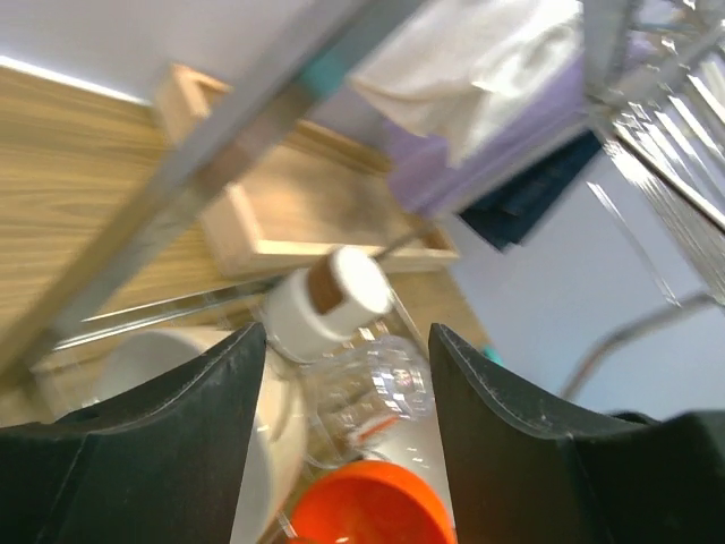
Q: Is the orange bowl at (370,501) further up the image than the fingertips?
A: no
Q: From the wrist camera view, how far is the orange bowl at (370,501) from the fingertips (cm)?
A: 19.3 centimeters
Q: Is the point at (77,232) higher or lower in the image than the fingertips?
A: higher
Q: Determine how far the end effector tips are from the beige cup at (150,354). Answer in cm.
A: 12.0 centimeters
